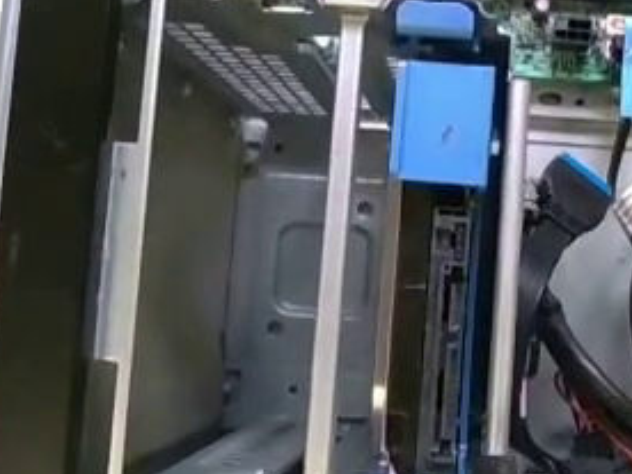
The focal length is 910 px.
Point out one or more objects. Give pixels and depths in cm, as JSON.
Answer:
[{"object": "disk", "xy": [436, 312], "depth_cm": 20.1}]

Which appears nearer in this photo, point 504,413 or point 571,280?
point 504,413

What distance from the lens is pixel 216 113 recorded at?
1.069 ft

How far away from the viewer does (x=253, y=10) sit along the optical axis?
0.222m

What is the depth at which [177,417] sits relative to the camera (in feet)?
0.956

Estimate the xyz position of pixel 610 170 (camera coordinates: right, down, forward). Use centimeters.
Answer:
(10.6, -2.4, 31.6)

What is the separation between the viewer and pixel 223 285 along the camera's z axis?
0.352m

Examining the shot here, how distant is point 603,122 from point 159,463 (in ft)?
0.675

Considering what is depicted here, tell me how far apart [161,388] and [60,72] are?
0.359 feet

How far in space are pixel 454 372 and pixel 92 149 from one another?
3.53 inches

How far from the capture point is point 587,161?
1.140ft

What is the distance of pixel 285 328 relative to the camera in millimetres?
362

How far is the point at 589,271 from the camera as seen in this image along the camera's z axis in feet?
1.121

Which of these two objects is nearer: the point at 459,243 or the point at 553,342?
the point at 459,243

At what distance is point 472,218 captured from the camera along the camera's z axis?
20.2 centimetres

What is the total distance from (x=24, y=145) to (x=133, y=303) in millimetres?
39

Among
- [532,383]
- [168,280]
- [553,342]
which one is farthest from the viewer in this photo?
[532,383]

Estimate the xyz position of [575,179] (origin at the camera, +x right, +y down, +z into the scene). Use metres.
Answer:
(0.084, -0.019, 0.286)
